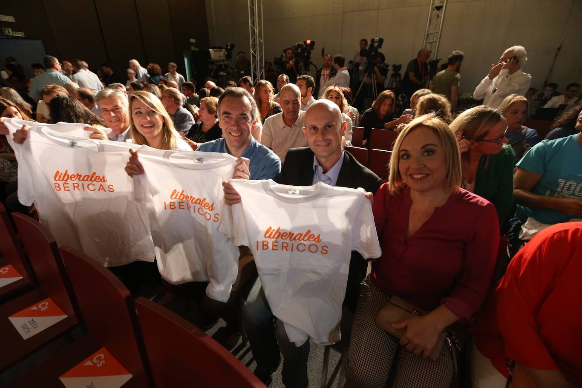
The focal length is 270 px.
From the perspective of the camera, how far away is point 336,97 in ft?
12.4

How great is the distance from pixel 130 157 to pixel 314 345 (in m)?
1.74

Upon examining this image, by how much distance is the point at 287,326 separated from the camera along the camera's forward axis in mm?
1373

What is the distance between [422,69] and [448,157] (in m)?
6.31

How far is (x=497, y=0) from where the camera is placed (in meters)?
7.23

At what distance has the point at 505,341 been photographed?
1.10m

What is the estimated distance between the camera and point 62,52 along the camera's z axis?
342 inches

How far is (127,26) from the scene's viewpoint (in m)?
9.95

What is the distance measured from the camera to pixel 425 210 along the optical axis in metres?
1.34

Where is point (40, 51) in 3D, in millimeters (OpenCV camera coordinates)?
(-7886, -4474, 8319)

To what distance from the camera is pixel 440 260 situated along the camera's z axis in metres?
1.27

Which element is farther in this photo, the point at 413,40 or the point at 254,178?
the point at 413,40

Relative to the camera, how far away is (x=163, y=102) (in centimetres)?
387

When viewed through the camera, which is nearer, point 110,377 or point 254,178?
point 110,377

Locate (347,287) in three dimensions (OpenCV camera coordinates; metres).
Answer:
(0.34, 0.55, 1.56)

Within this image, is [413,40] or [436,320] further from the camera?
[413,40]

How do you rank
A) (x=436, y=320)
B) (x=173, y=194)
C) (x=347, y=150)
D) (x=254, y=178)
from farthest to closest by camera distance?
(x=347, y=150)
(x=254, y=178)
(x=173, y=194)
(x=436, y=320)

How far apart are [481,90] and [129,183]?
513cm

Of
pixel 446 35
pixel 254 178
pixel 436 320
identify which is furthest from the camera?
pixel 446 35

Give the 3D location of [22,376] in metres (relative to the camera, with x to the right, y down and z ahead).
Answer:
(-1.08, 0.74, 1.07)

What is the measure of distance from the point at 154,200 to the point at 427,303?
163 cm

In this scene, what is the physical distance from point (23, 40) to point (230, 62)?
716 cm

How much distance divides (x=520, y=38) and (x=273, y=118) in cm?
824
